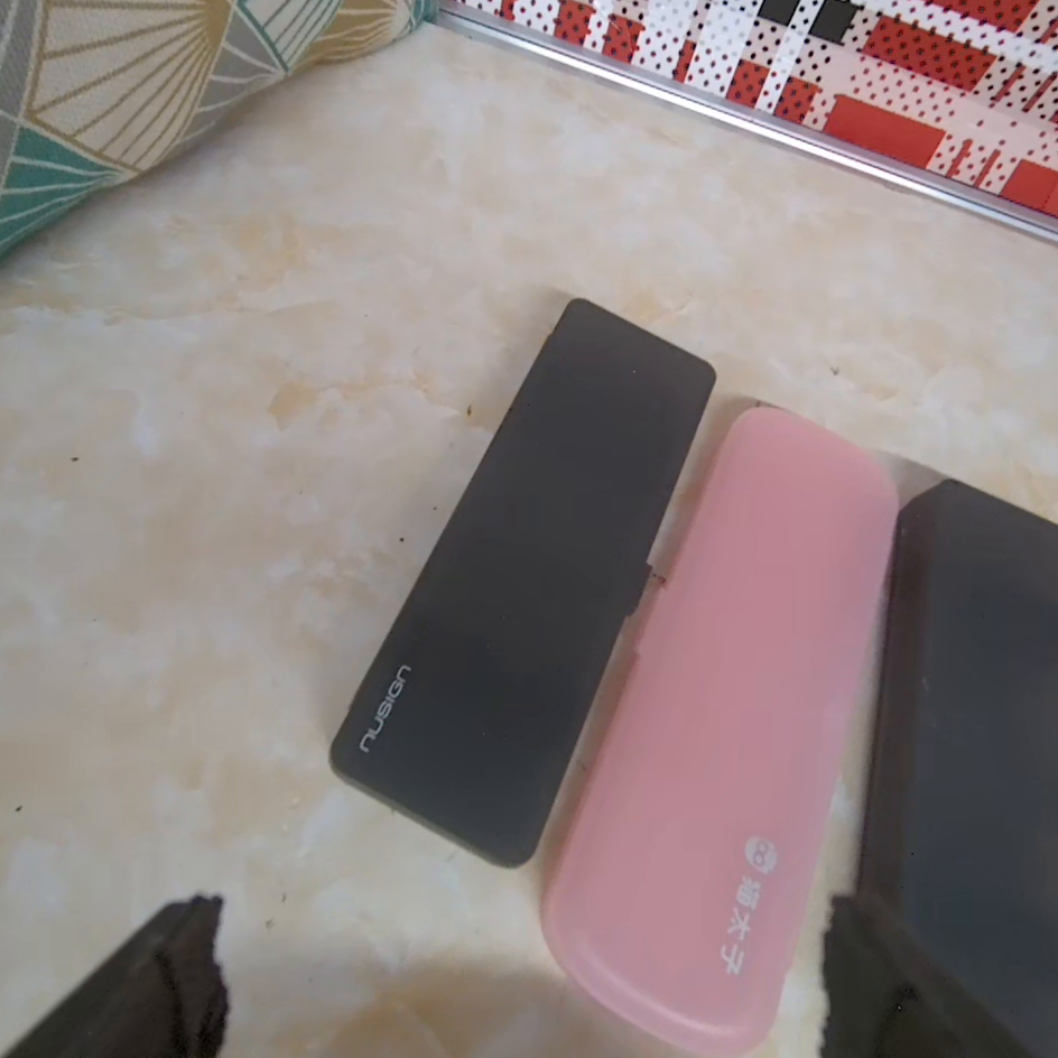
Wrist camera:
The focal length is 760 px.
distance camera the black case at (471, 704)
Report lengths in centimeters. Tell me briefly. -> The camera is separated from the black case at (471, 704) by 23.5 cm.
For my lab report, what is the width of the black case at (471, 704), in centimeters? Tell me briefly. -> The black case at (471, 704) measures 6.7 cm across.
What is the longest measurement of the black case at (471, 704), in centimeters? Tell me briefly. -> Judging from the image, the black case at (471, 704) is about 19.0 cm long.
